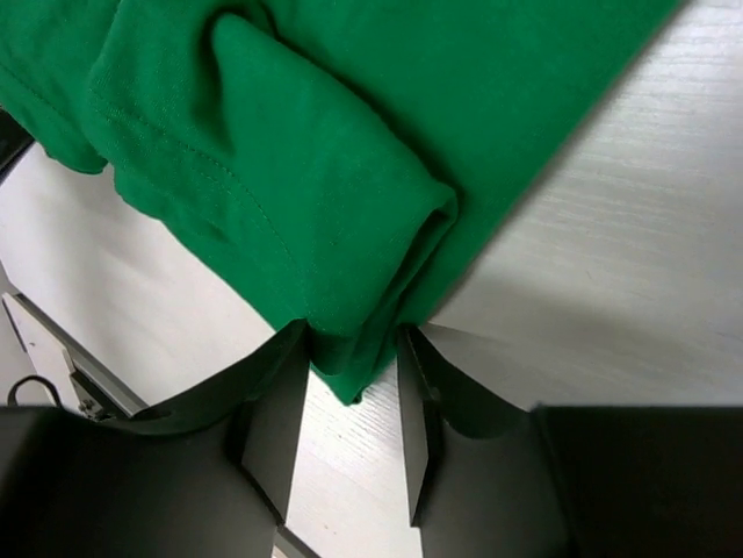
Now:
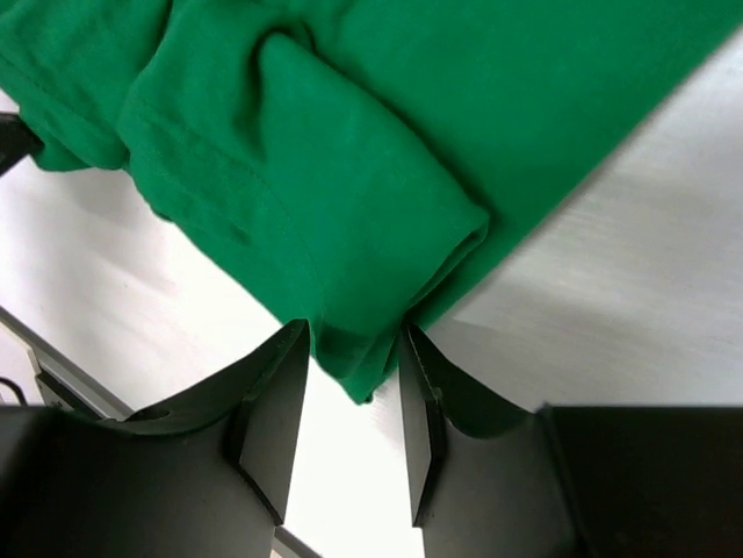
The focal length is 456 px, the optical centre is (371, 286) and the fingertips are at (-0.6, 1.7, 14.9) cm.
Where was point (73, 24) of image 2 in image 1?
[36, 17]
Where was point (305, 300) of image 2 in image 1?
[288, 296]
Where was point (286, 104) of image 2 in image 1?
[240, 88]
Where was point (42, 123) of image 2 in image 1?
[21, 120]
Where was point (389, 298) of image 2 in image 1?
[359, 291]
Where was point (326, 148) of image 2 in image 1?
[285, 131]
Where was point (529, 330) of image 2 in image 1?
[517, 326]
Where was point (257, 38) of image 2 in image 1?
[205, 20]
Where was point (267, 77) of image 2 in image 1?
[221, 61]
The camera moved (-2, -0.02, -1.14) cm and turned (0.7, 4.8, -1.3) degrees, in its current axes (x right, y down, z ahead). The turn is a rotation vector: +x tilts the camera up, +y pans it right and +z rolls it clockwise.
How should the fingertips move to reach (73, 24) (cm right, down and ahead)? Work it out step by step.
Match in image 1: (36, 17)
Lens distortion: small
Corrected for the turn = (36, 17) rotated by (-0.7, -4.8, 1.3) degrees = (-17, -2)
Shift in x = -17 − 73 = -90 px
Pixels from centre = -17 − 371 = -388 px
Depth = (focal length × move right − pixels from centre × move ahead) / shift = (456 × (-2) − (-388) × (-1.14)) / (-90) = (-912 − 442.32) / (-90) = -1354.32 / (-90) = 15.0 cm
Right of the camera = (x − centre x) × depth / focal length = (73 − 371) × 15.0 / 456 = -9.8 cm
Down from the camera = (y − centre y) × depth / focal length = (24 − 286) × 15.0 / 456 = -8.6 cm
Offset = (right, down, depth) − fingertips = (-9.8, -8.6, 15.0) − (-0.6, 1.7, 14.9) = (-9.2, -10.3, 0.1) cm
Between the fingers? no
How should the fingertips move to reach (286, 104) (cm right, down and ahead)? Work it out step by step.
Match in image 1: (240, 88)
Lens distortion: small
Corrected for the turn = (240, 88) rotated by (-0.7, -4.8, 1.3) degrees = (203, 86)
Shift in x = 203 − 286 = -83 px
Pixels from centre = 203 − 371 = -168 px
Depth = (focal length × move right − pixels from centre × move ahead) / shift = (456 × (-2) − (-168) × (-1.14)) / (-83) = (-912 − 191.52) / (-83) = -1103.52 / (-83) = 13.3 cm
Right of the camera = (x − centre x) × depth / focal length = (286 − 371) × 13.3 / 456 = -2.5 cm
Down from the camera = (y − centre y) × depth / focal length = (104 − 286) × 13.3 / 456 = -5.3 cm
Offset = (right, down, depth) − fingertips = (-2.5, -5.3, 13.3) − (-0.6, 1.7, 14.9) = (-1.9, -7.0, -1.6) cm
Between the fingers? no
